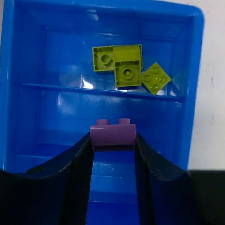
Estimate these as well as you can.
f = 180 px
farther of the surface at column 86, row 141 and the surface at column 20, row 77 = The surface at column 20, row 77
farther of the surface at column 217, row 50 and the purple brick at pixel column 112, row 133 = The surface at column 217, row 50
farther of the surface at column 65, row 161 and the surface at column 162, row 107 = The surface at column 162, row 107
